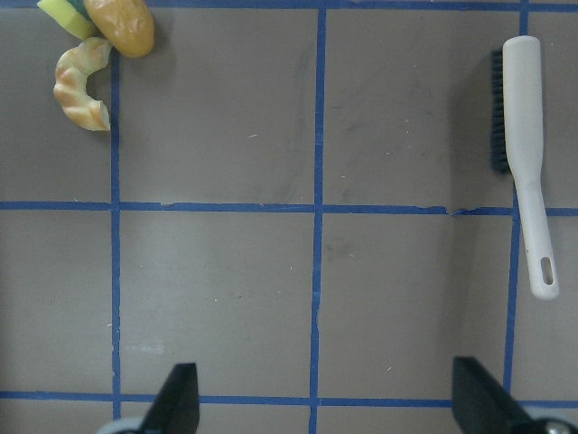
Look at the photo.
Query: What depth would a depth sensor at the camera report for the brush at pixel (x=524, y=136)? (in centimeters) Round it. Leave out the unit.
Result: 44
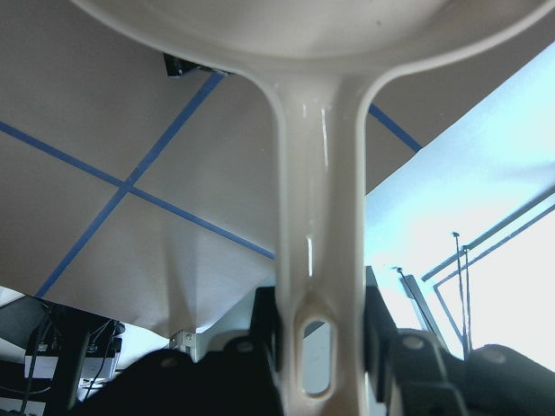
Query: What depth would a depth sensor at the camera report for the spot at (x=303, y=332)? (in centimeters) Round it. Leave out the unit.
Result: 15
